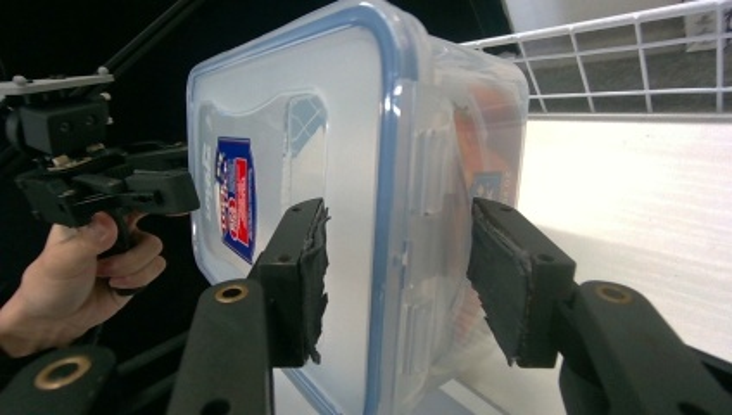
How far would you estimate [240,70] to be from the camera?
185 mm

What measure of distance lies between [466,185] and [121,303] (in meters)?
0.311

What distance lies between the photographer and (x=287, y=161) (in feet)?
0.542

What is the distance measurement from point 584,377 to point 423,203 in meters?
0.046

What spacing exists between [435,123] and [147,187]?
0.646 feet

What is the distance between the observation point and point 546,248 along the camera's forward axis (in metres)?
0.075

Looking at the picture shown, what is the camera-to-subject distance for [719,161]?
0.337 metres

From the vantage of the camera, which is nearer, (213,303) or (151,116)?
(213,303)

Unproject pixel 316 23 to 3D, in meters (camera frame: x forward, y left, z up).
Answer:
(0.112, 0.015, 0.055)

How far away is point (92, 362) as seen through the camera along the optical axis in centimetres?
5.2

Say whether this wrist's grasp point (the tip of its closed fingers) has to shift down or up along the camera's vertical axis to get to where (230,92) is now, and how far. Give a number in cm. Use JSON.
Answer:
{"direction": "up", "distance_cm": 6.7}

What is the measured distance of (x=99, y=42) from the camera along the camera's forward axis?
0.928m

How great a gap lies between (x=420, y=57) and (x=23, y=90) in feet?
0.882

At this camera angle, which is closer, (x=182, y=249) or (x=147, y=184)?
(x=147, y=184)

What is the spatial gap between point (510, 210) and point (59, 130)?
10.98 inches

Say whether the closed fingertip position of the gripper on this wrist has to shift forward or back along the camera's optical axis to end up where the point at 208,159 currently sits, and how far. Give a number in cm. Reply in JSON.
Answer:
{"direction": "forward", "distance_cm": 12.9}

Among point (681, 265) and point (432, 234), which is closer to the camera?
point (432, 234)

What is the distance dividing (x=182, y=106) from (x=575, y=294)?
1.209m

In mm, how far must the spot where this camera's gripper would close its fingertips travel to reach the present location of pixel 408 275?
23

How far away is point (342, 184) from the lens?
11.5cm

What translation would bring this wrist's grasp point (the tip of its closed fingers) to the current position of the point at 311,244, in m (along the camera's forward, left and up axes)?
(-0.032, 0.020, -0.001)

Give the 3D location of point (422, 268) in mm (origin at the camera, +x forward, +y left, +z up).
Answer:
(94, -14, -15)

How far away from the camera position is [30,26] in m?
0.850

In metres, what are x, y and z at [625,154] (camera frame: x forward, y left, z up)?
(0.393, -0.275, 0.055)

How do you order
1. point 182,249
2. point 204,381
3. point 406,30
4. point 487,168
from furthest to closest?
point 182,249
point 487,168
point 406,30
point 204,381

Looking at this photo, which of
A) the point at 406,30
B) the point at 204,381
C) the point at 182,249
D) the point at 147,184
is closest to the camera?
the point at 204,381

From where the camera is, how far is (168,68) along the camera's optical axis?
1.039 metres
